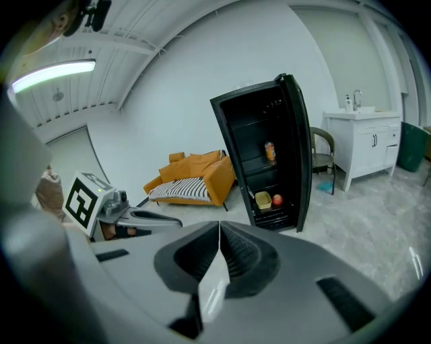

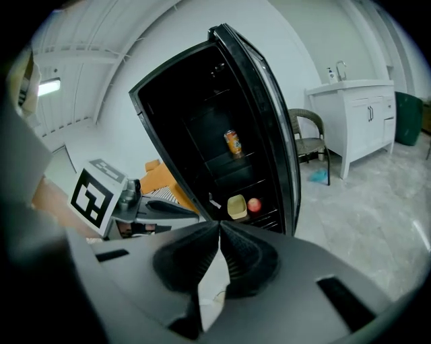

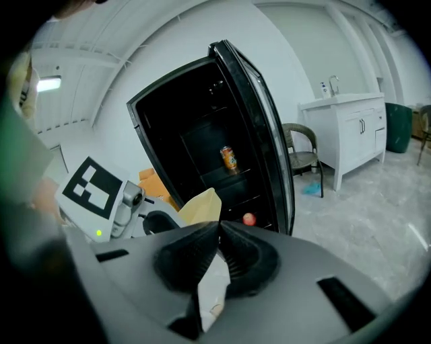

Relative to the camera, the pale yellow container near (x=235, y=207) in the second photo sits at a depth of 25.1 in.
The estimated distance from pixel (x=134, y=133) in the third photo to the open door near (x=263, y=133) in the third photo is 78.6 in.
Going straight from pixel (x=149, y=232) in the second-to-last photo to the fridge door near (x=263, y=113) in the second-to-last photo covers 14.3 in.
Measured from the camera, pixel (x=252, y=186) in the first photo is 35.6 in away.
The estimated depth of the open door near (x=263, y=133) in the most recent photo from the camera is 10.6 in.
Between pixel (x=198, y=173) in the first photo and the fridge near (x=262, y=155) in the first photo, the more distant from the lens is pixel (x=198, y=173) in the first photo.
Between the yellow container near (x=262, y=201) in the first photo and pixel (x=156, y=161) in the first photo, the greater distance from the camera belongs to pixel (x=156, y=161) in the first photo.
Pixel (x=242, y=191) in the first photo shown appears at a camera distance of 23.3 in.
